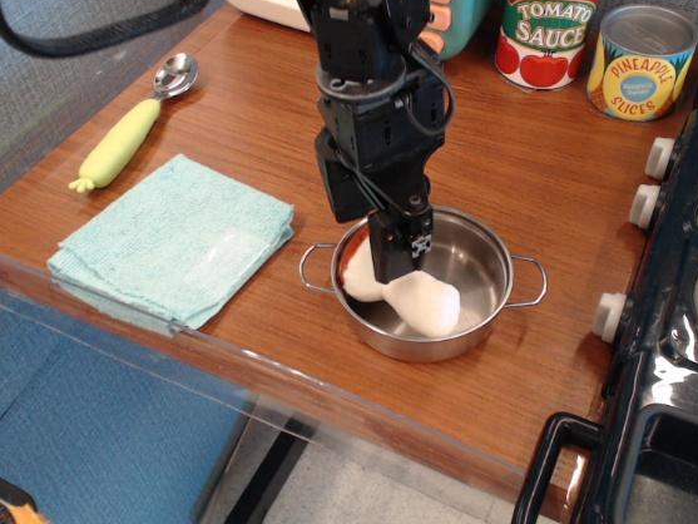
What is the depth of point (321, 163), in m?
0.403
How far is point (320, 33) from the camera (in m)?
0.317
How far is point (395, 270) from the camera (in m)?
0.386
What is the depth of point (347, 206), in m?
0.419
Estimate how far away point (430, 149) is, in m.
0.362
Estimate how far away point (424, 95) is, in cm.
34.4
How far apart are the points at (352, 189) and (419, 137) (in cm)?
6.9
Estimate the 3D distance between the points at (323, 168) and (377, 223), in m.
0.066
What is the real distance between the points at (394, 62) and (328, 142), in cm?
7.5
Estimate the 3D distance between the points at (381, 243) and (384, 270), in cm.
2.2
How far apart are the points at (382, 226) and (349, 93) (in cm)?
6.4
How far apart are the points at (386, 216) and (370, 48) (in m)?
0.079
